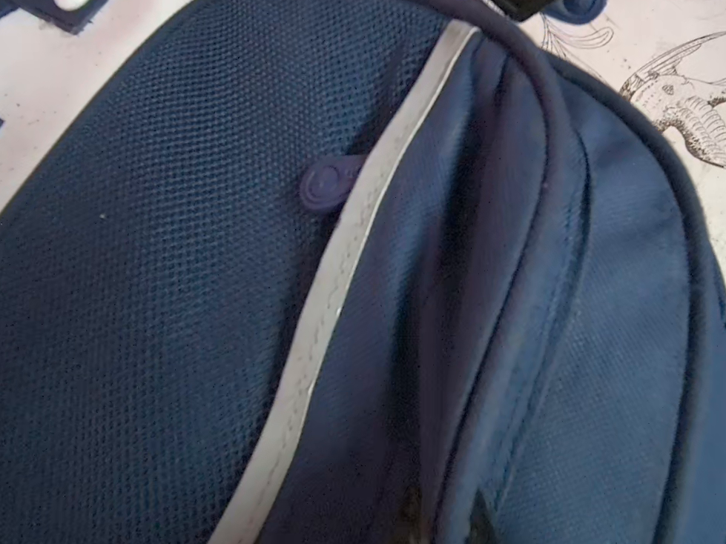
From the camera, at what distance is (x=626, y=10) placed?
299 millimetres

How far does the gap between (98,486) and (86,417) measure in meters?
0.015

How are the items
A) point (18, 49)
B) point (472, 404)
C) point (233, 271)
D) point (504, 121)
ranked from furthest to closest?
1. point (18, 49)
2. point (233, 271)
3. point (504, 121)
4. point (472, 404)

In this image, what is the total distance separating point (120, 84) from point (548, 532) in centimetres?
15.4

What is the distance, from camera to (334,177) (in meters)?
0.123

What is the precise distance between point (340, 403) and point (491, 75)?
0.249 ft

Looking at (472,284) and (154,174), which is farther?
(154,174)

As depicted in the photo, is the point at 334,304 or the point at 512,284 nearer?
the point at 512,284

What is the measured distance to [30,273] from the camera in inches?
5.67

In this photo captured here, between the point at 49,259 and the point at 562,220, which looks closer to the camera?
the point at 562,220

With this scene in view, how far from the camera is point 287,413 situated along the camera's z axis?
0.369 ft

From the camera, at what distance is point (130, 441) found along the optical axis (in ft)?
0.402

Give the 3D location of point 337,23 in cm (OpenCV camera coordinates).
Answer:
(-0.7, -6.7, 14.1)

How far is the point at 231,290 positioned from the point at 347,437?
0.147 feet

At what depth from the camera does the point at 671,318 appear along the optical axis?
93mm

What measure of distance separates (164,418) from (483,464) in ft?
0.249

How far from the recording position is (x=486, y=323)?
0.083 meters

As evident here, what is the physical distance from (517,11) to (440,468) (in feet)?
0.362

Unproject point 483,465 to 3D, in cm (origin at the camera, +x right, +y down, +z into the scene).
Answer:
(1.9, 2.8, 7.8)

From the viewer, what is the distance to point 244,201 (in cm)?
13.3

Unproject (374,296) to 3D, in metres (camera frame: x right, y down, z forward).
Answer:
(0.003, 0.005, 0.106)

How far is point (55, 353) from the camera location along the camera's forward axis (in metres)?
0.135

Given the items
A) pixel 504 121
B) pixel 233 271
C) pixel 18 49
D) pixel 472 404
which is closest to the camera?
pixel 472 404
